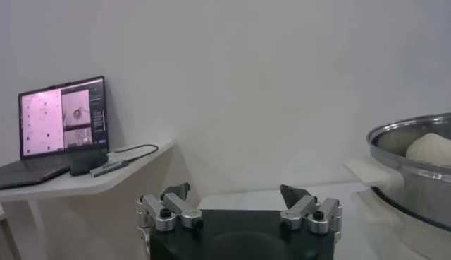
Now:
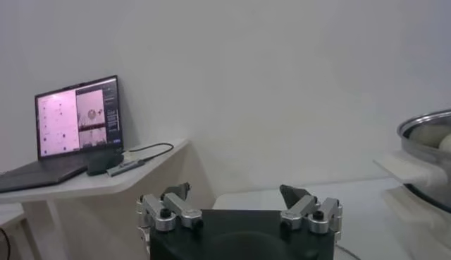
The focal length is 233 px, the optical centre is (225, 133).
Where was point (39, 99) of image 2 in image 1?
[22, 97]
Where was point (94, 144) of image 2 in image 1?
[78, 144]
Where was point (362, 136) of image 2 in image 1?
[341, 141]
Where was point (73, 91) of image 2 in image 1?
[59, 90]
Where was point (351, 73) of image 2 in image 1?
[332, 81]
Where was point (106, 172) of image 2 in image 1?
[89, 173]
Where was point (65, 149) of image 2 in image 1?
[49, 149]
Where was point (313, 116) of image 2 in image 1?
[295, 121]
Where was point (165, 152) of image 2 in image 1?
[149, 154]
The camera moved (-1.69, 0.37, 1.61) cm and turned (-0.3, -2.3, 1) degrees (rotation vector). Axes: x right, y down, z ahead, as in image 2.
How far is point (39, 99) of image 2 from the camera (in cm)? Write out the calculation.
Same point in image 1: (22, 97)
Lens distortion: small
With the camera's turn undone = (22, 97) rotated by (0.3, 2.3, -1) degrees = (37, 100)
Shift in x = 37 - 39 = -2 px, too small to triangulate
Estimated depth ≈ 93.0 cm
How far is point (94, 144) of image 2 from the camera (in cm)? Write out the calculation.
Same point in image 1: (78, 144)
Lens distortion: small
With the camera's turn undone = (78, 144) rotated by (0.3, 2.3, -1) degrees = (91, 145)
Shift in x = 91 - 94 = -3 px, too small to triangulate
Estimated depth ≈ 82.6 cm
